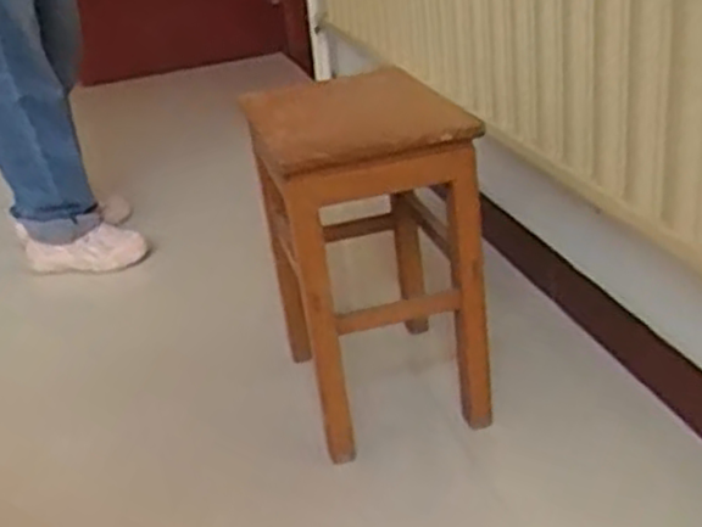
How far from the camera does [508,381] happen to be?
1.374 meters

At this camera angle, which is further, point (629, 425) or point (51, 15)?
point (51, 15)

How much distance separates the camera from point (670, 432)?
1204 mm

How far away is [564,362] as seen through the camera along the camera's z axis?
4.402ft

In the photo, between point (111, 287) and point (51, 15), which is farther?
point (111, 287)

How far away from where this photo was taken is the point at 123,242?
68.42 inches

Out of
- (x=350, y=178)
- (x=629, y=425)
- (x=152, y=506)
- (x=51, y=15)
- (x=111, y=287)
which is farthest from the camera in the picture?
(x=111, y=287)

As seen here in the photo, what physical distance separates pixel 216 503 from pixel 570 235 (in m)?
0.827

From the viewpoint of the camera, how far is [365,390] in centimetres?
142.3

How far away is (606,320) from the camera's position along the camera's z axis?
1.293m

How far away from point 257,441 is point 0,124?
72.6cm

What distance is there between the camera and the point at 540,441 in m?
1.340

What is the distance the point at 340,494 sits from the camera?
154.3 centimetres

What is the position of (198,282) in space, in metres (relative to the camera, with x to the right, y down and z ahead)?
(-0.332, 0.042, 1.961)

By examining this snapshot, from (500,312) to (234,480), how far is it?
623mm

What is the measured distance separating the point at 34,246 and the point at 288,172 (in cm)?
91.4

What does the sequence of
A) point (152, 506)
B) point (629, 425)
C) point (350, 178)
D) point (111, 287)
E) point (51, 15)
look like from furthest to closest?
point (111, 287), point (152, 506), point (51, 15), point (629, 425), point (350, 178)

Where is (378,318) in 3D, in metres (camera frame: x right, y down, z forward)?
(0.035, 0.070, 1.151)

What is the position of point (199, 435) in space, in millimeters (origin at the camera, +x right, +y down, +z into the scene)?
(-293, 332, 1742)

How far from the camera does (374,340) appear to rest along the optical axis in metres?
1.395

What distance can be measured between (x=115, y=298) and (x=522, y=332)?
110.3 cm

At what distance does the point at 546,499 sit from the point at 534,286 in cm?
33.0

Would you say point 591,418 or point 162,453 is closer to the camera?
point 591,418
